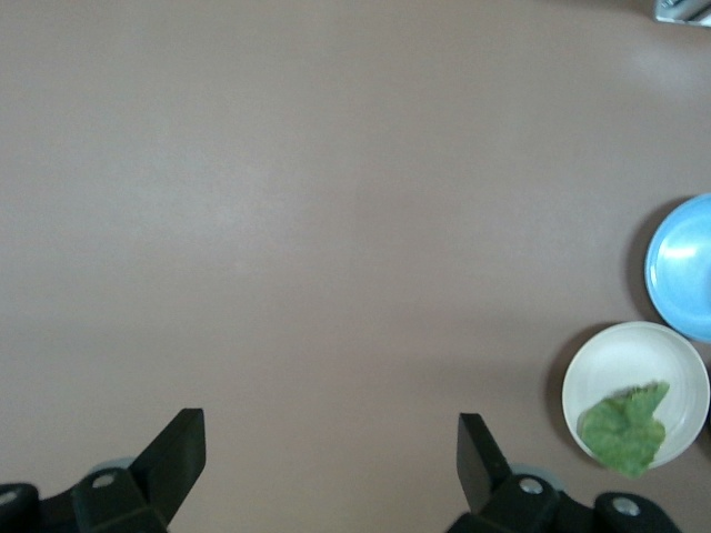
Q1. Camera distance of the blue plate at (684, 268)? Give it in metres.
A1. 0.579

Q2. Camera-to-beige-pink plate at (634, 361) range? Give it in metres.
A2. 0.589

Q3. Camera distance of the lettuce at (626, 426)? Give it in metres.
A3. 0.577

